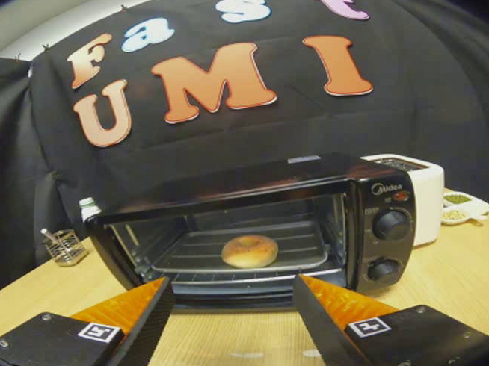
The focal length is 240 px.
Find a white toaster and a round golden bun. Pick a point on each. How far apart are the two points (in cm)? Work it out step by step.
White toaster: pixel (424, 196), depth ≈ 25.7 cm
Round golden bun: pixel (248, 250), depth ≈ 29.5 cm
Difference in the image plane ≈ 26.2 cm
Depth difference = 29.5 − 25.7 = 3.8 cm
Total distance = √(difference in the image plane² + depth difference²) = √(26.2² + 3.8²) = 26.5 cm
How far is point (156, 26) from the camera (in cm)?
62.6
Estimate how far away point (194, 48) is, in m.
0.647
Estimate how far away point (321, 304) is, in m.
0.101
